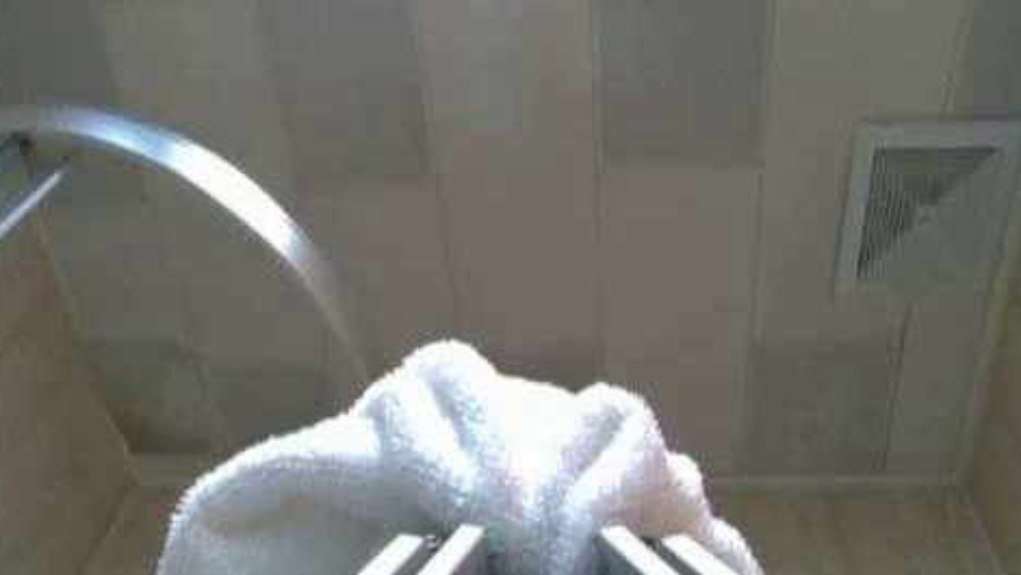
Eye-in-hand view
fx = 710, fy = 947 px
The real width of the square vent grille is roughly 0.9 feet.
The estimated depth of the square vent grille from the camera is 4.3 feet.
